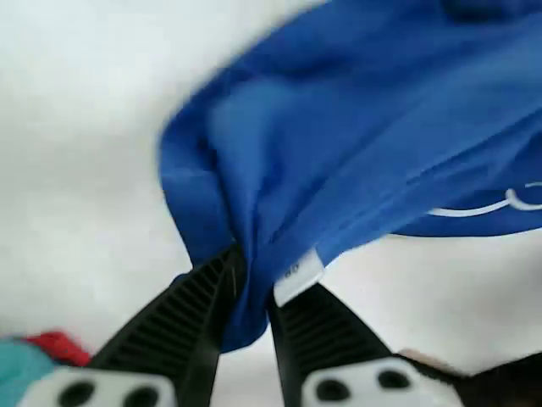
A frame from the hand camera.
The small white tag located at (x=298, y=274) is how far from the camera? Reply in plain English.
It's 10.8 centimeters away.
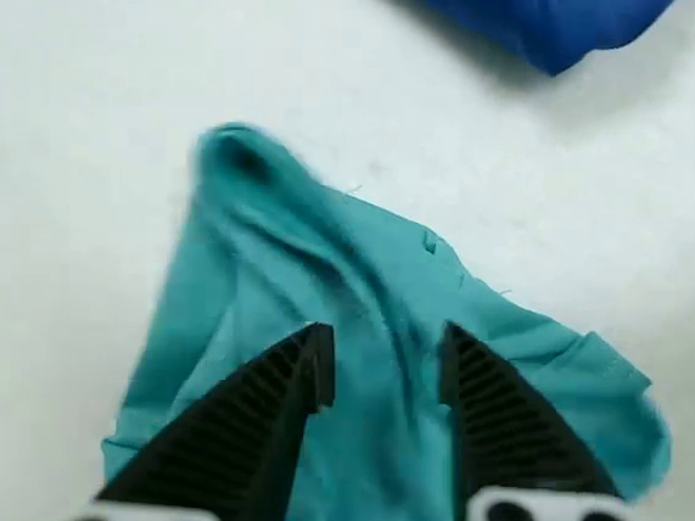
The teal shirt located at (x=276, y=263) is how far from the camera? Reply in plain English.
It's 19.5 centimeters away.
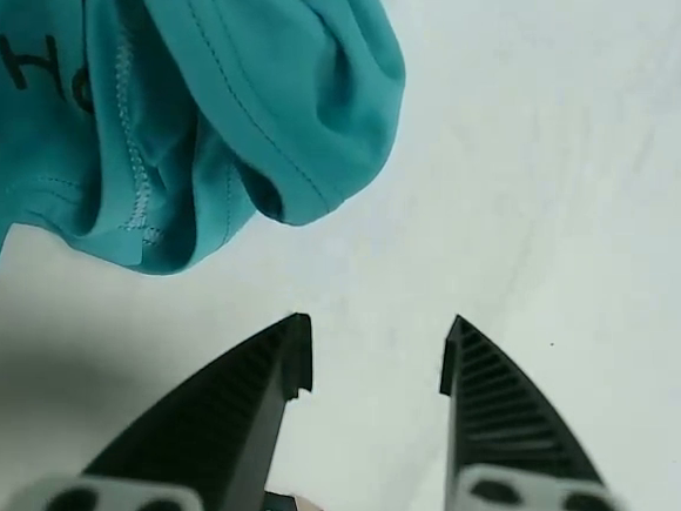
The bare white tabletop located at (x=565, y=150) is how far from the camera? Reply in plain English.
It's 19.3 centimeters away.
